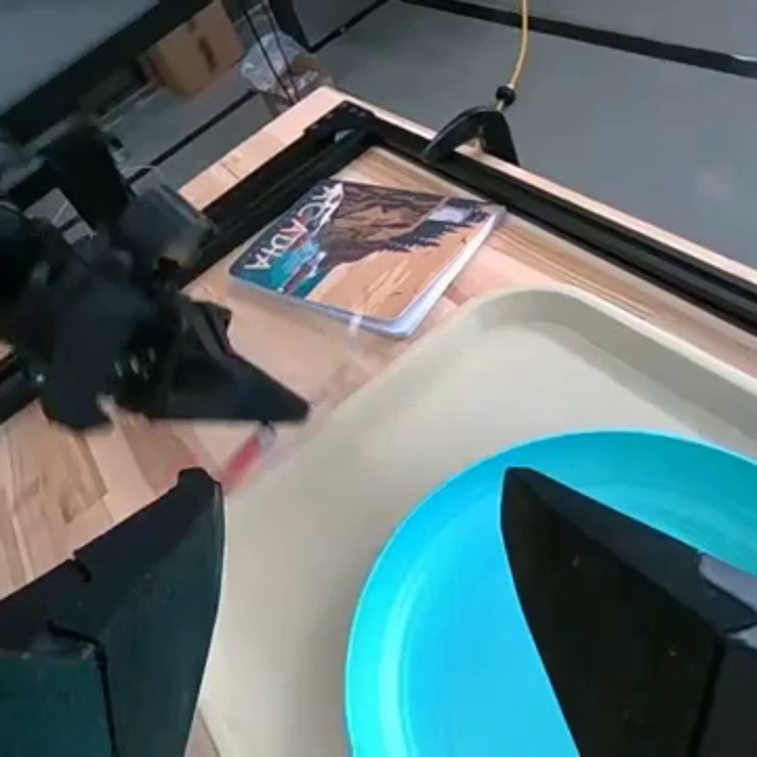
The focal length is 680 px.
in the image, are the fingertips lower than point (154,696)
No.
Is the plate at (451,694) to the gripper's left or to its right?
Hmm, right.
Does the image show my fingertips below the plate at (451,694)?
No.
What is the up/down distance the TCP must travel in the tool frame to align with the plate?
Moving 8.7 inches down aligns it.
